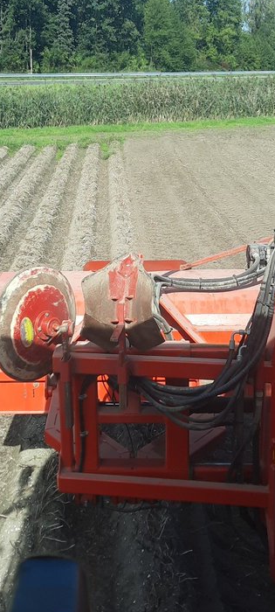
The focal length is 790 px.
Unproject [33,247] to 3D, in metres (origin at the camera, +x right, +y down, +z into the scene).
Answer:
(-1.50, -0.84, 11.27)

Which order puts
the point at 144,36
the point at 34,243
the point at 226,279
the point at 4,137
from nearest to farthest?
the point at 226,279 → the point at 34,243 → the point at 4,137 → the point at 144,36

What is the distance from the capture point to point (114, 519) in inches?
205

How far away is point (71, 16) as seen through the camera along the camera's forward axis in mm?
47676

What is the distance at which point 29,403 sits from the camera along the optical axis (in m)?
4.92

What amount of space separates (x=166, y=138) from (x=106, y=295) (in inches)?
755

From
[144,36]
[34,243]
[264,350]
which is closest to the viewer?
[264,350]

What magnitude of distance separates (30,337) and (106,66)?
43478mm

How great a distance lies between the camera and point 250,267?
5079 mm

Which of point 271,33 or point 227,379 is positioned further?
point 271,33

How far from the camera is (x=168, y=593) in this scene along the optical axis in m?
4.33

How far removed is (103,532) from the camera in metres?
5.12

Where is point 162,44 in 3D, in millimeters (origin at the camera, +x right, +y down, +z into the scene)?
(1565, -16060, 47614)

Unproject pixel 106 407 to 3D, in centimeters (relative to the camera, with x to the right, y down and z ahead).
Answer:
(-18, 57, 443)

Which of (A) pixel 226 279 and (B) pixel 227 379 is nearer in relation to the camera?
(B) pixel 227 379

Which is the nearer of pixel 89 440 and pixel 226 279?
pixel 89 440

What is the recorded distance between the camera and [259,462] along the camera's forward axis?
13.0 ft

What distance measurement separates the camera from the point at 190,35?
4873cm

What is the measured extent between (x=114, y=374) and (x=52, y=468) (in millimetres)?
2037

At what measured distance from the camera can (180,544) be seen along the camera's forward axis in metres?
4.75

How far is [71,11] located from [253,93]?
24.9 meters

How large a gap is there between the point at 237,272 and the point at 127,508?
70.1 inches

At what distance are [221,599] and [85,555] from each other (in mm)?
962
